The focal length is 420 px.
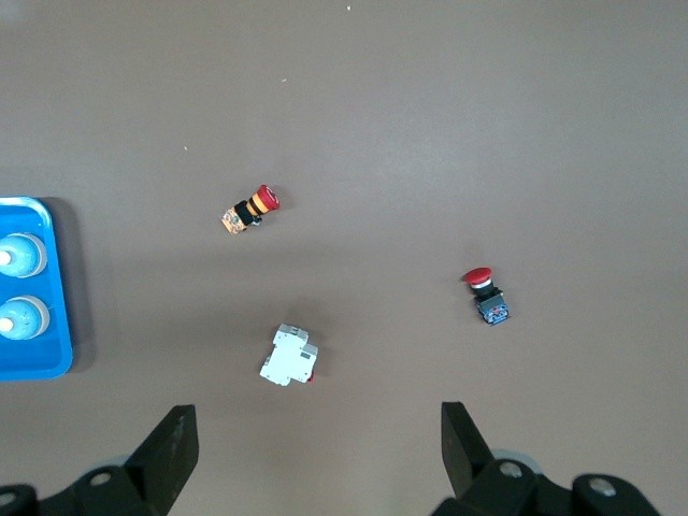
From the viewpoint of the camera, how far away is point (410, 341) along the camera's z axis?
0.620m

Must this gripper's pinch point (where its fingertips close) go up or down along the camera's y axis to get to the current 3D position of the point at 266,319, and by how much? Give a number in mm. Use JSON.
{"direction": "down", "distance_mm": 29}

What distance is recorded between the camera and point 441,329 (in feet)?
2.023

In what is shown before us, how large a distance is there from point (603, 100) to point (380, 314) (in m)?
0.429

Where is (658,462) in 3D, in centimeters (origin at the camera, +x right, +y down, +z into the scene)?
(48.7, 31.7, 64.4)

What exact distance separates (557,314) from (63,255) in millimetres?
731

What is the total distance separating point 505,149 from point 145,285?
553 mm

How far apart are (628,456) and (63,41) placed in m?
1.025

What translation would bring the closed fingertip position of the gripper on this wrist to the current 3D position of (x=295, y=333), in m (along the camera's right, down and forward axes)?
(-0.062, 0.046, 0.429)

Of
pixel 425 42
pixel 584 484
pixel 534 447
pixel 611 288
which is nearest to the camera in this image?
pixel 584 484

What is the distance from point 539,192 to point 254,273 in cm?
42.3

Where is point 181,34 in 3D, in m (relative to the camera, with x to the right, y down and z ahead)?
(-0.224, -0.304, 0.558)

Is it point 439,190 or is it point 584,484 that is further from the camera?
point 439,190

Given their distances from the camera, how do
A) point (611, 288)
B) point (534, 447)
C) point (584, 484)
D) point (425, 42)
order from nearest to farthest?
point (584, 484) < point (425, 42) < point (611, 288) < point (534, 447)

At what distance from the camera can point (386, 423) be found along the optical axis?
2.100 ft

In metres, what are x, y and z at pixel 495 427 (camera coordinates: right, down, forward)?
(0.229, 0.259, 0.639)

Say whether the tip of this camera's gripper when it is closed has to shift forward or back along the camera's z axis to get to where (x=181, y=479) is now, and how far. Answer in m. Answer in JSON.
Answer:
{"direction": "back", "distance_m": 0.028}

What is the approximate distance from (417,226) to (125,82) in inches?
17.80

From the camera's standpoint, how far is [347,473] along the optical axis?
2.144ft

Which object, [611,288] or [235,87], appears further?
[611,288]

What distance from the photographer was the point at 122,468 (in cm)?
11.3

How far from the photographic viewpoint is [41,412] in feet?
2.105

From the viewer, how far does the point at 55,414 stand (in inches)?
25.28

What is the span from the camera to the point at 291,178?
58.6 centimetres

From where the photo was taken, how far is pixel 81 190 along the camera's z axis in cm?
59.1

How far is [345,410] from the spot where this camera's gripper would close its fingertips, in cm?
50.4
